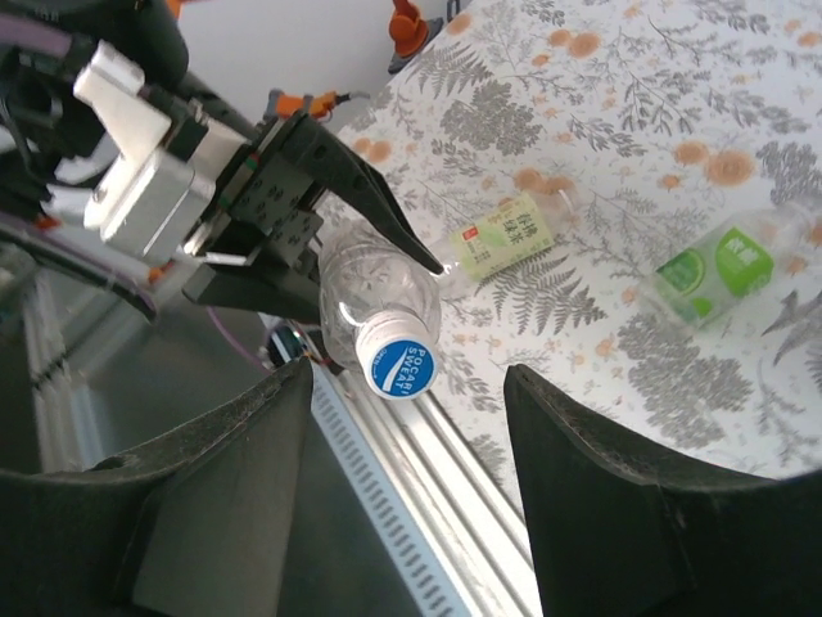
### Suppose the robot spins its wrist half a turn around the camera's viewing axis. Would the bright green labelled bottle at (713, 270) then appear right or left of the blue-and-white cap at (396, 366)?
left

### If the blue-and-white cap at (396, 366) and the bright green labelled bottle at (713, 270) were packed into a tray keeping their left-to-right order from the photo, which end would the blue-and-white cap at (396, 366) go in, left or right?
left

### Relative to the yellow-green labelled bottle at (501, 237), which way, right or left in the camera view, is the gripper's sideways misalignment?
left

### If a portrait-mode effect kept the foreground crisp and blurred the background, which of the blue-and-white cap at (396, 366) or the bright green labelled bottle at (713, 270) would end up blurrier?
the bright green labelled bottle

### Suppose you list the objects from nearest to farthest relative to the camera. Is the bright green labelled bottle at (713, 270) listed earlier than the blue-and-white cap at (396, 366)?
no

